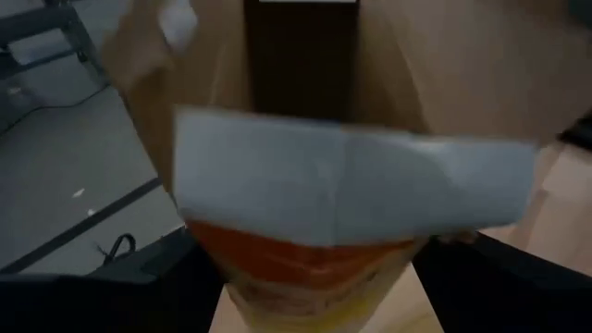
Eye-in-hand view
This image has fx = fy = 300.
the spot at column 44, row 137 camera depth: 6.3 ft
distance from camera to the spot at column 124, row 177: 5.4 ft
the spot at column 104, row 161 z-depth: 5.7 ft
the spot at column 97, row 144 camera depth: 6.1 ft
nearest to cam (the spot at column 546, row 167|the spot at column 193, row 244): the spot at column 193, row 244
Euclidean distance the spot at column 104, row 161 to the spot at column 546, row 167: 6.5 ft
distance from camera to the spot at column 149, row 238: 4.5 ft
